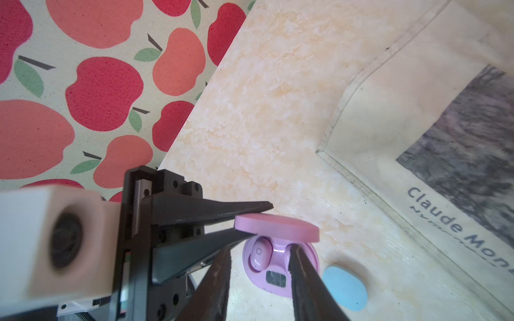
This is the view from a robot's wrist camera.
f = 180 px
<question>Is the off-centre earbud @ column 261, row 253 within a radius of 2.3 in around the gripper fingertips? Return a boolean.</question>
<answer>true</answer>
